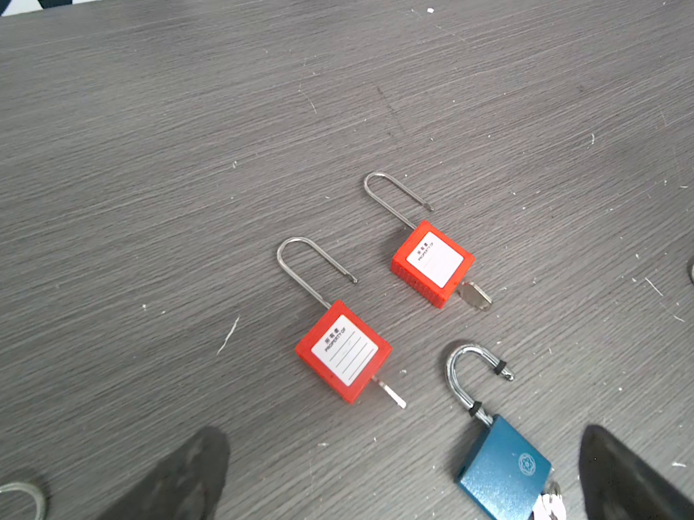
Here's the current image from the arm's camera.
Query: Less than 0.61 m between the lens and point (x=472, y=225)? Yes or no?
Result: yes
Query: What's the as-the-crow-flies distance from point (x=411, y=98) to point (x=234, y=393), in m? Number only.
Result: 0.266
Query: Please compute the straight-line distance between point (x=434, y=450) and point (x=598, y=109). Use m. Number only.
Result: 0.332
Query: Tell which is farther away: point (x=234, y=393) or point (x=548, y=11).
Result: point (x=548, y=11)
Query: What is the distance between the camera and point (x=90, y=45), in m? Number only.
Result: 0.348
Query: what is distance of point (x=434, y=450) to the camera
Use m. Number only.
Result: 0.220
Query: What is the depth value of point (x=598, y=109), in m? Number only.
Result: 0.324
